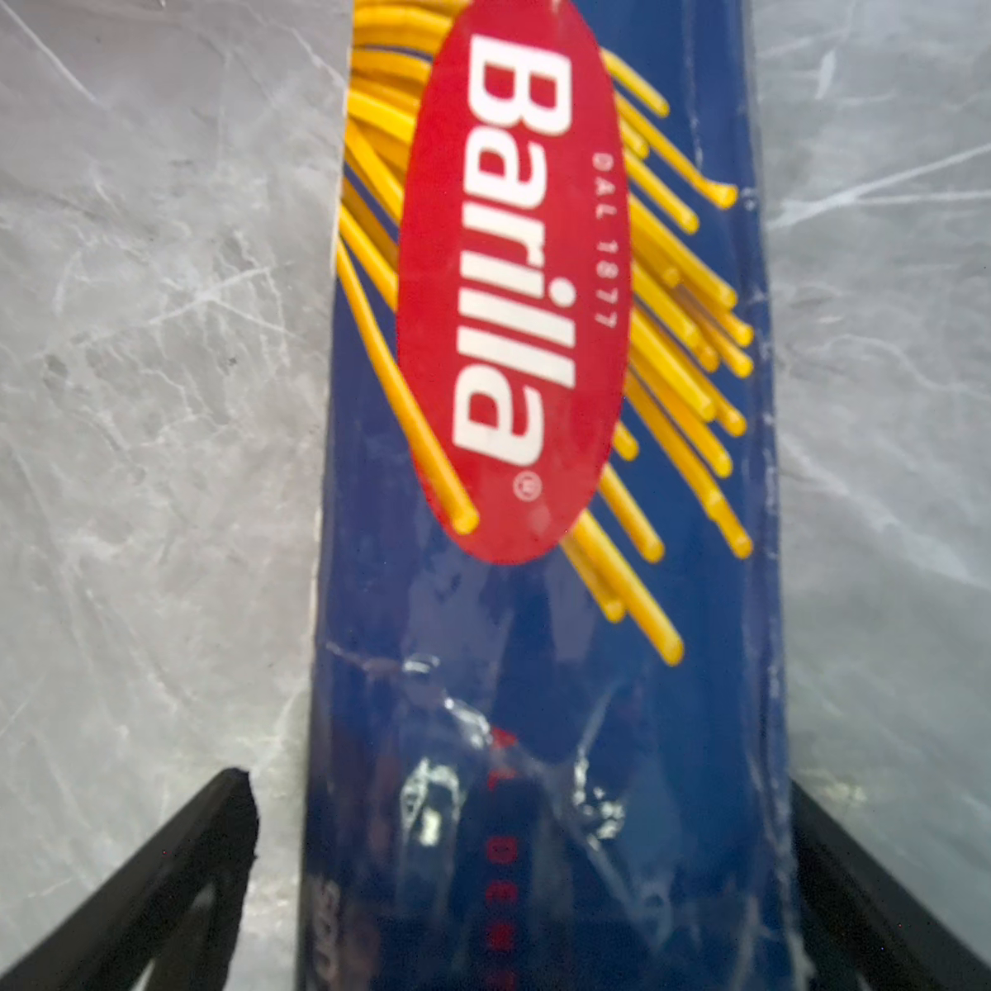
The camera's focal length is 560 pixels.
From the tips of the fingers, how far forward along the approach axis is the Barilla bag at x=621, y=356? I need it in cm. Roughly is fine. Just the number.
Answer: 2
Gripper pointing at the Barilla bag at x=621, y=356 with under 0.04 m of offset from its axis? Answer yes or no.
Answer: No
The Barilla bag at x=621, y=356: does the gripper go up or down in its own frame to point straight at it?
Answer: up
